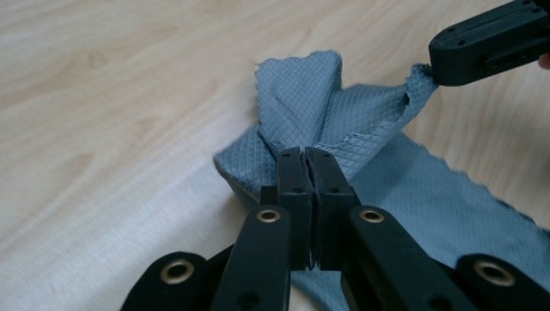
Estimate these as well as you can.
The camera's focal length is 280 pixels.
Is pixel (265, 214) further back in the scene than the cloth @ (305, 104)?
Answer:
No.
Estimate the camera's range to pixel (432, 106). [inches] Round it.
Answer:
Maybe 8 in.
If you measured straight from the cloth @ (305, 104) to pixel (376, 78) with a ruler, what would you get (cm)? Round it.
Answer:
approx 10 cm
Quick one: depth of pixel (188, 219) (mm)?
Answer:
I'd say 137 mm.
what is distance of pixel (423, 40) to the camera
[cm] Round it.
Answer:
Looks like 25 cm.
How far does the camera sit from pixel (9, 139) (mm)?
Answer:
Pixel (9, 139) sits about 141 mm away.
